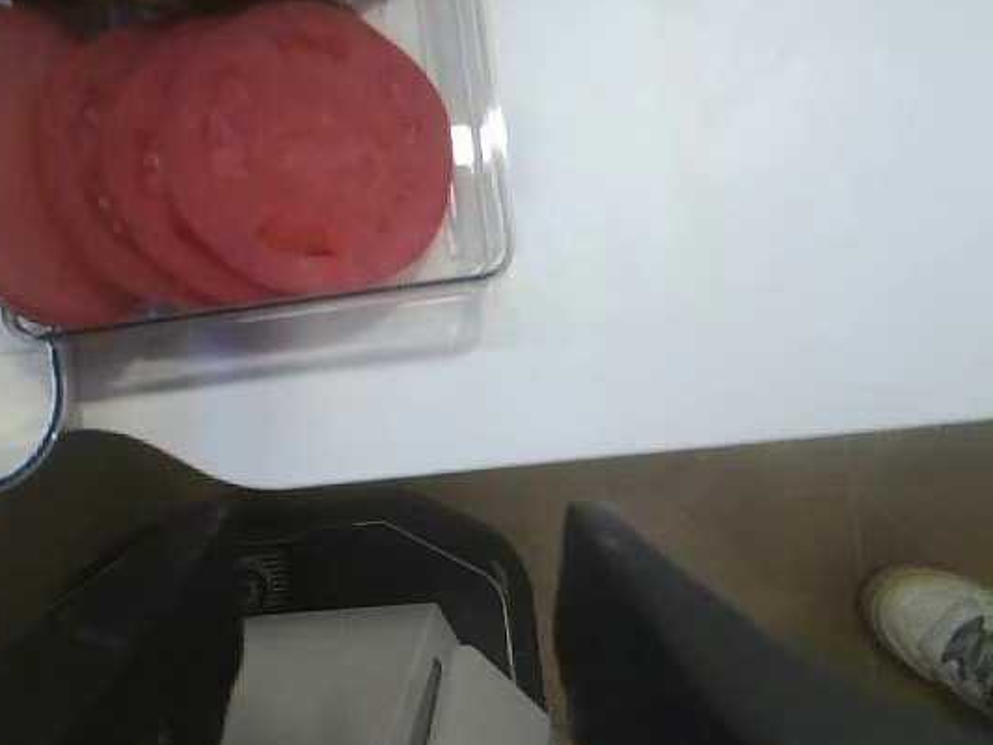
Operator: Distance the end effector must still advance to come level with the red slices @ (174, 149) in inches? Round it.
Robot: 6 inches
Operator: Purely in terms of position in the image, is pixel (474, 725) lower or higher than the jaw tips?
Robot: Lower
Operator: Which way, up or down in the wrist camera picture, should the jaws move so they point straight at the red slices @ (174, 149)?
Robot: Up
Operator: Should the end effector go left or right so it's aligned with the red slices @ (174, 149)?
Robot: Left
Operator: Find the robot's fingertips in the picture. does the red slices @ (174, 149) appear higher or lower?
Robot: Higher
